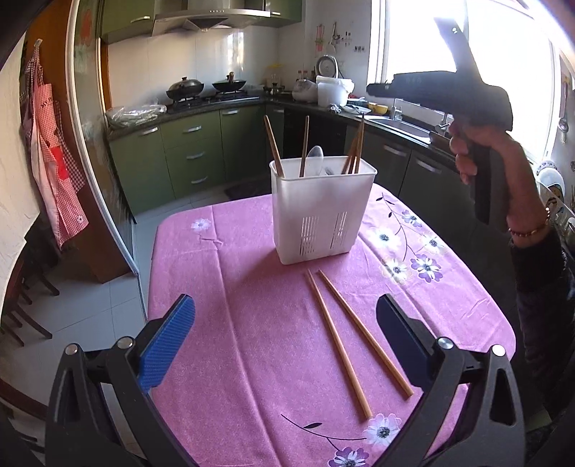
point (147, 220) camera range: 158 centimeters
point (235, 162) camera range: 179 centimeters
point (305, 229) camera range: 31 centimeters
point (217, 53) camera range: 148 centimeters
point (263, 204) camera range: 49 centimeters
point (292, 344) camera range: 26 centimeters
